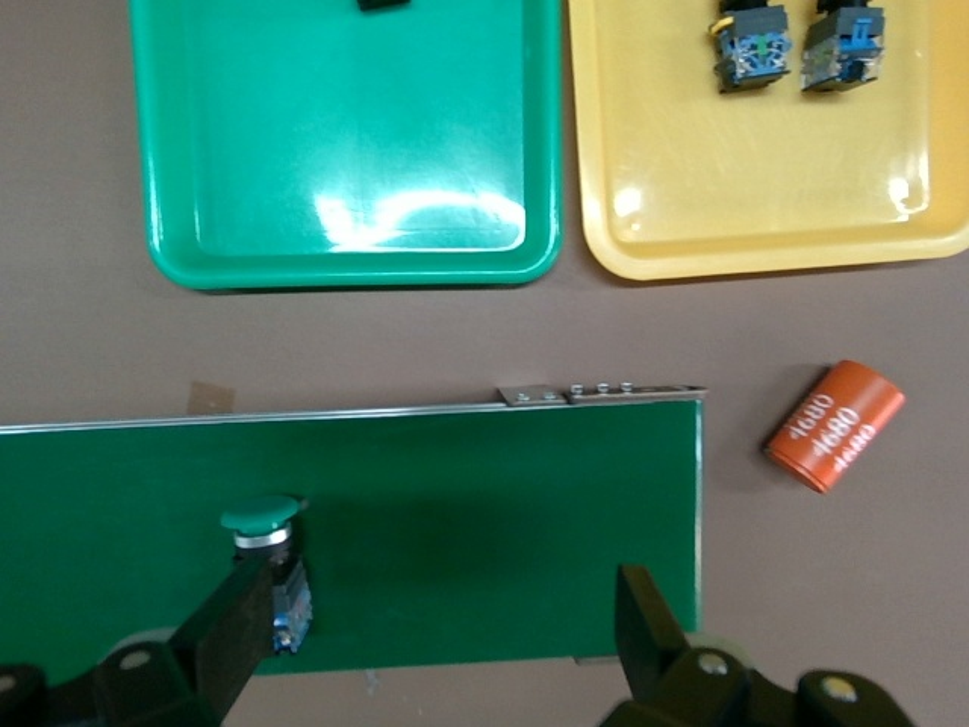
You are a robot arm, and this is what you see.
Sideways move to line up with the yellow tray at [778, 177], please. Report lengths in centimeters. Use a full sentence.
In the left-right direction, the yellow tray at [778, 177] is displaced from the claw by 20.6 cm right.
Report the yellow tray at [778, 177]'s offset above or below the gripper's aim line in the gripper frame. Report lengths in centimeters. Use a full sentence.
Viewed through the wrist-mounted camera, the yellow tray at [778, 177] is displaced vertically from the gripper's boresight by 15.8 cm up.
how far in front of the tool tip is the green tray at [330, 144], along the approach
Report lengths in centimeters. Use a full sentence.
For the fingertips to be even with the green tray at [330, 144], the arm must advance 23.1 cm.
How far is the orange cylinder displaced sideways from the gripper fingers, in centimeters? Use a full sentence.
The sideways correction needed to align the end effector with the orange cylinder is 24.2 cm right.
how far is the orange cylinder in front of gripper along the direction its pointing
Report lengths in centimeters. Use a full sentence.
The approach depth from the fingertips to the orange cylinder is about 20.5 cm.
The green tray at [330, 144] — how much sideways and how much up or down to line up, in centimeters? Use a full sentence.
The end effector points straight at the green tray at [330, 144] after shifting 8.7 cm left and 17.6 cm up.
